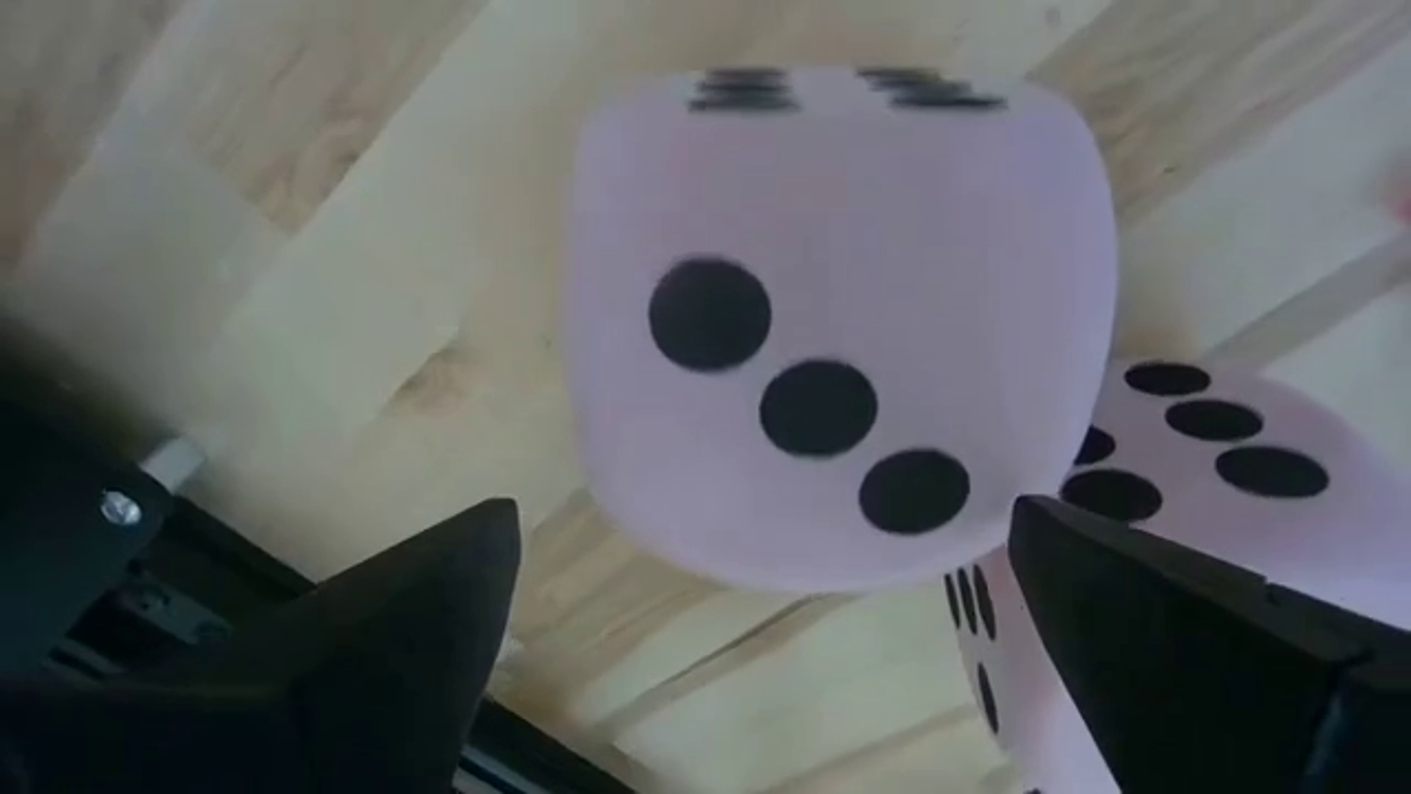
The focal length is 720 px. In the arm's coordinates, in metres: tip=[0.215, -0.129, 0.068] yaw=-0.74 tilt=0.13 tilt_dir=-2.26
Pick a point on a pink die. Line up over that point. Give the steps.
Pink die: pixel (841, 290)
Spot straight below the gripper: (773, 512)
Gap right in the image ~ 0.008 m
Gap up in the image ~ 0.037 m
Image right, in the arm's axes = (cos(yaw), sin(yaw)) = (cos(-0.74), sin(-0.74)) = (0.738, -0.674)
Image up, in the arm's axes = (-sin(yaw), cos(yaw)) = (0.674, 0.738)
Move = gap right * image right + gap up * image up = 0.008 * (0.738, -0.674) + 0.037 * (0.674, 0.738) = (0.031, 0.022) m
Target = tip + move = (0.215, -0.129) + (0.031, 0.022) = (0.246, -0.107) m
Distance to move = sqrt(0.031**2 + 0.022**2) = 0.038 m
Already lined up (within 0.02 m)? 0.038 >= 0.02, so no
